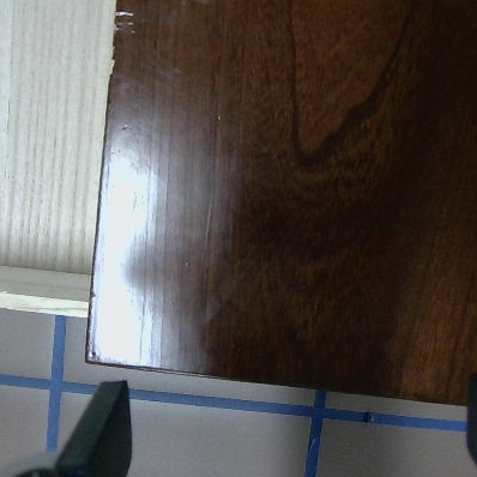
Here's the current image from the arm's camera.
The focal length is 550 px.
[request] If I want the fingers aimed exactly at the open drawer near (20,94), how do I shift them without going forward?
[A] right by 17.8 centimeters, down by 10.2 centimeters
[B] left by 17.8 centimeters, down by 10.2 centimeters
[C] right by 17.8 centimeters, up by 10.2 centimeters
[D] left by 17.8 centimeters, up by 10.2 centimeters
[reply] D
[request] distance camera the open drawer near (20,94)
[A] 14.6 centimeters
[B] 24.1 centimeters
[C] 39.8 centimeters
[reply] C
